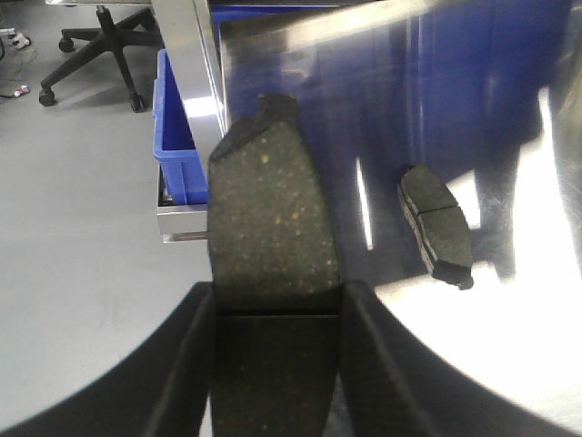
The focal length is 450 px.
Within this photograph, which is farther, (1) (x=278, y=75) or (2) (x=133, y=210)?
(2) (x=133, y=210)

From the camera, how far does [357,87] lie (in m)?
0.477

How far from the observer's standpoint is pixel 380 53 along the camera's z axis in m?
0.512

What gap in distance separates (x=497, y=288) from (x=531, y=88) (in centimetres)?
23.6

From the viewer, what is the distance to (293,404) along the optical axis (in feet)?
0.401

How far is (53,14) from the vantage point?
2.202m

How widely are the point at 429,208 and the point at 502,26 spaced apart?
0.989 ft

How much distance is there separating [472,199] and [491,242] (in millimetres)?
42

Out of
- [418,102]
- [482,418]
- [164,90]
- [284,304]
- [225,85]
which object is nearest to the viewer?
[482,418]

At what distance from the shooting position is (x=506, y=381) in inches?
11.44

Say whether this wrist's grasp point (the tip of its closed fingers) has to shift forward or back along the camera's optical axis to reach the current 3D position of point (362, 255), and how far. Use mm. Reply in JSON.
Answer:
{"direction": "forward", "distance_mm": 231}

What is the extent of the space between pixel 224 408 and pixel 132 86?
5.793 feet

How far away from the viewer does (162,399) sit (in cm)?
6.8

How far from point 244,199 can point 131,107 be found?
1758 mm

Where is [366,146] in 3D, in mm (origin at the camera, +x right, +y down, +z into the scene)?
(81, -50, 423)

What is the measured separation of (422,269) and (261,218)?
0.254 metres

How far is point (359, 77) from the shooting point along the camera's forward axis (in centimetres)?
48.8

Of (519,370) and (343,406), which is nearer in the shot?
(343,406)

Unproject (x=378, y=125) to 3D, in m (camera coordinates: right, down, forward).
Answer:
(0.096, -0.072, 0.439)

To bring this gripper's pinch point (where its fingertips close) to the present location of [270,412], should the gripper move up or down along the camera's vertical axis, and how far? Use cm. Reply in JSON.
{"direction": "down", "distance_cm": 2.8}

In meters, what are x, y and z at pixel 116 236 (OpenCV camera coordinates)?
(-0.499, 0.115, 1.377)

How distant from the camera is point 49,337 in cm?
119.0

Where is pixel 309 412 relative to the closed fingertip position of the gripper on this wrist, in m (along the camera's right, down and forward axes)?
(0.008, 0.029, 0.003)

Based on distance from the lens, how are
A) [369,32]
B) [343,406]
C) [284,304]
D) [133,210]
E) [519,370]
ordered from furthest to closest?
1. [133,210]
2. [369,32]
3. [519,370]
4. [343,406]
5. [284,304]

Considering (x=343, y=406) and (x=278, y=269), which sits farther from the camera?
(x=343, y=406)

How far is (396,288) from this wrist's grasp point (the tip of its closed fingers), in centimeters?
23.2

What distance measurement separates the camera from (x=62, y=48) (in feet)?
6.575
